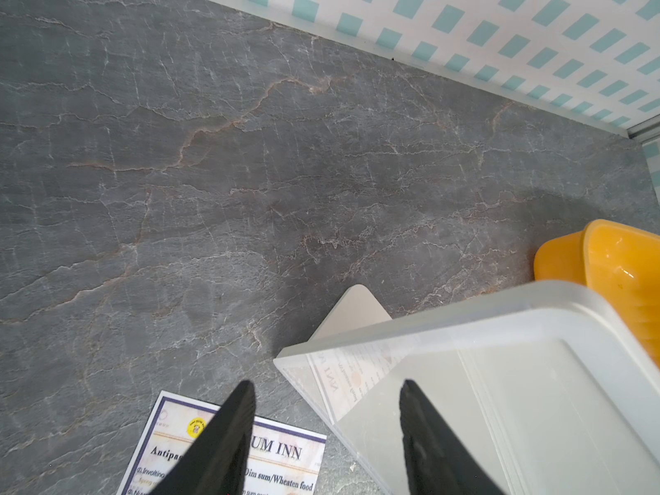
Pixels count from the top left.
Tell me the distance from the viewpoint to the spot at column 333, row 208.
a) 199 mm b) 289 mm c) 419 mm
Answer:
b) 289 mm
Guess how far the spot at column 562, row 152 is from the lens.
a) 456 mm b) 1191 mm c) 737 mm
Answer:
a) 456 mm
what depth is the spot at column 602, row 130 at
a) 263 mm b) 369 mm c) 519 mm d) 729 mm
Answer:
c) 519 mm
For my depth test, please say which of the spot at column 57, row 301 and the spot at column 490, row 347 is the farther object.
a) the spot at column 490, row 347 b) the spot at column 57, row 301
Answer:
b) the spot at column 57, row 301
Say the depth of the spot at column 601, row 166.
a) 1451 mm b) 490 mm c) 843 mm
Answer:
b) 490 mm
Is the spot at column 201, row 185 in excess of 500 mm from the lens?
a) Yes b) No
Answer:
b) No
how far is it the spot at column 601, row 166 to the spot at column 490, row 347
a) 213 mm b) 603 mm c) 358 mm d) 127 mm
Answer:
b) 603 mm
